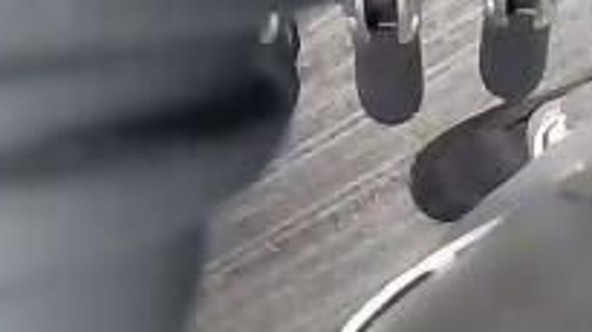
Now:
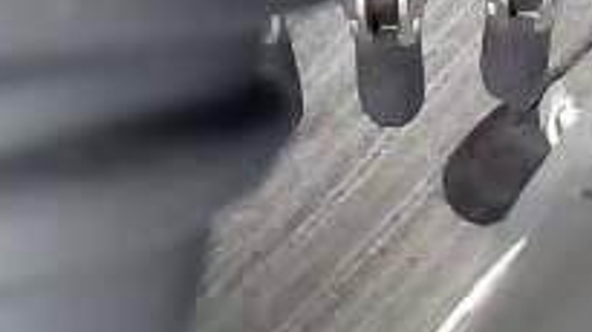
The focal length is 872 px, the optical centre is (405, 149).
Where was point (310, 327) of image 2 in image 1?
[239, 272]
